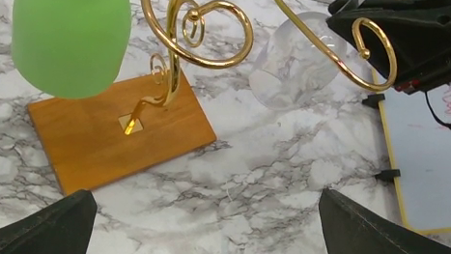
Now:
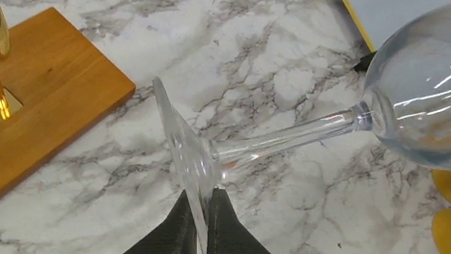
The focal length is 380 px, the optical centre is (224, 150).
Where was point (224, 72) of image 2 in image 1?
[278, 148]
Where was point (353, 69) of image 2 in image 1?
[374, 176]
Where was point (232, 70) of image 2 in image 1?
[283, 148]
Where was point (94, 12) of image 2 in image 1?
[203, 76]
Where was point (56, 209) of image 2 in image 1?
[139, 204]
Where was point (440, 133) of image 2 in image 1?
hidden
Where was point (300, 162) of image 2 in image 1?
[311, 232]
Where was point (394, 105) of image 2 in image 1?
hidden
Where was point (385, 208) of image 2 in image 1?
out of view
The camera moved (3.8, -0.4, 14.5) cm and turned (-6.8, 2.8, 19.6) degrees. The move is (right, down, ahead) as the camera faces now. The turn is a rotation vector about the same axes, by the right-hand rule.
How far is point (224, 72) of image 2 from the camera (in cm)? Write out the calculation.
Same point in image 1: (278, 148)
Lens distortion: small
With the camera's turn undone = (278, 148) rotated by (6.8, -2.8, -19.6) degrees = (248, 89)
Disparity in x = 248 - 224 = 24 px
Pixels from centre = 248 - 224 = 24 px
Depth = (focal length × move right - pixels from centre × move ahead) / disparity = (380 × 3.8 - 24 × 14.5) / 24 = (1444 - 348) / 24 = 1096 / 24 = 45.7 cm
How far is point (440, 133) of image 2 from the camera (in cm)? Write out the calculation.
Same point in image 1: hidden, so can't triangulate
Estimated depth ≈ 13.6 cm
